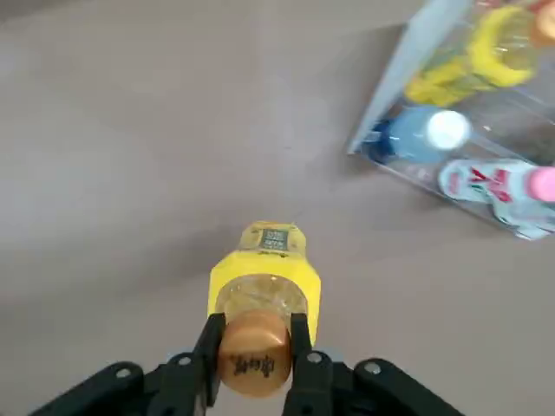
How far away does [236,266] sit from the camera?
174 millimetres

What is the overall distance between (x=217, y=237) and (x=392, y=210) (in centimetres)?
30.6

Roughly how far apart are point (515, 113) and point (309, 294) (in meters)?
0.560

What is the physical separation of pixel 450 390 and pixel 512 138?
0.470 m

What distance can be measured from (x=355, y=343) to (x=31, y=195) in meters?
0.613

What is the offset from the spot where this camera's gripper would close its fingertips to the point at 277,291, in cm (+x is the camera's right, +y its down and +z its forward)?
(0.8, -1.6, 0.3)

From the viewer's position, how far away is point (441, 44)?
1.188 feet

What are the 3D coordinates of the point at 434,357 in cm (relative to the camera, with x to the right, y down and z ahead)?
(29.0, 27.5, 61.8)

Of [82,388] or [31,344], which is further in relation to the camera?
[31,344]

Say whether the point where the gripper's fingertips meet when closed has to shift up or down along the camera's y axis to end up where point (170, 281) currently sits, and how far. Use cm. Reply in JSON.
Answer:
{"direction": "down", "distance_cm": 7.0}

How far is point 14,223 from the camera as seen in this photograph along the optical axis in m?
0.556

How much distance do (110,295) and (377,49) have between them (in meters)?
0.615

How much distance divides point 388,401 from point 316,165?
19.50 inches

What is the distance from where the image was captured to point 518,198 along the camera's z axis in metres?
0.411

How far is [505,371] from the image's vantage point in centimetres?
62.7

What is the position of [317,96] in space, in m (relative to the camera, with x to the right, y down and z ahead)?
(0.065, -0.186, 0.553)

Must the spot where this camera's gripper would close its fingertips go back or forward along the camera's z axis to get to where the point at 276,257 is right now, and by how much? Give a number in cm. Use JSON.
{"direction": "forward", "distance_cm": 2.3}

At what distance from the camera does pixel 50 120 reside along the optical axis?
0.540 metres

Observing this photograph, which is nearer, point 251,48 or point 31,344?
point 251,48

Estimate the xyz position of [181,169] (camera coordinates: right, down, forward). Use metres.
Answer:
(-0.161, -0.067, 0.559)

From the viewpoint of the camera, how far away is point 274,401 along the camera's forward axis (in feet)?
2.021

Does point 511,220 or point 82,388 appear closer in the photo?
point 82,388

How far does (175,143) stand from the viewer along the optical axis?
0.553 meters

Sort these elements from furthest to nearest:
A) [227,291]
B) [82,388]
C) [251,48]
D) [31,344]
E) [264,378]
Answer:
[31,344] → [251,48] → [227,291] → [264,378] → [82,388]

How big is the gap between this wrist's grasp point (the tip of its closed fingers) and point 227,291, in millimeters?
23

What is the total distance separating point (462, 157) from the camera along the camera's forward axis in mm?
559

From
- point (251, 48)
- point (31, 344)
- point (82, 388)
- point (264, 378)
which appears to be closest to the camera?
point (82, 388)
